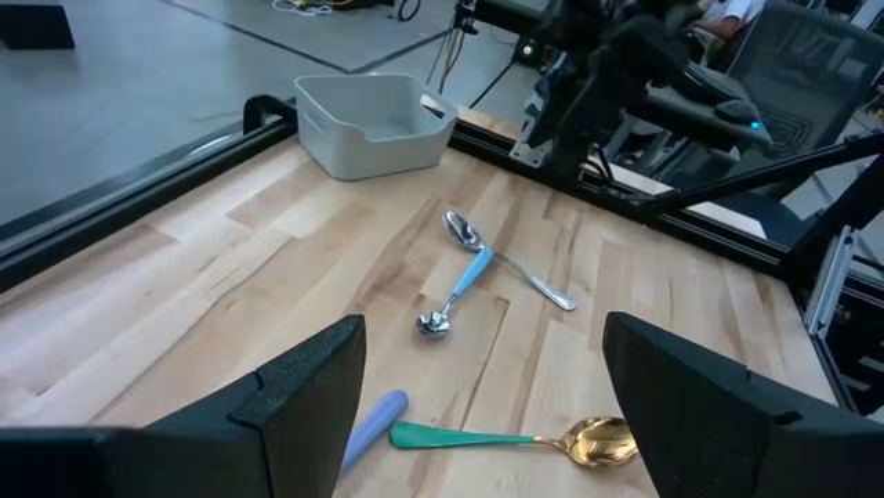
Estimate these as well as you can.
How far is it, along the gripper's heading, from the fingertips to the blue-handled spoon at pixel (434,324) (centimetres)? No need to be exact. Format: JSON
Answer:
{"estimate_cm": 26}
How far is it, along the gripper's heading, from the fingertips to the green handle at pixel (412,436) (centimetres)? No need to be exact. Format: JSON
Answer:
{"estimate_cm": 17}
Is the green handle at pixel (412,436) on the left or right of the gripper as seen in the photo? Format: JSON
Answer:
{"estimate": "left"}
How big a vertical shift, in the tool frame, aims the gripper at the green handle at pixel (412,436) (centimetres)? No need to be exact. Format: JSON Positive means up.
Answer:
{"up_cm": -18}
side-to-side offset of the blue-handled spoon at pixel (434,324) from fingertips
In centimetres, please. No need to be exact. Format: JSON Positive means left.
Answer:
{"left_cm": 2}
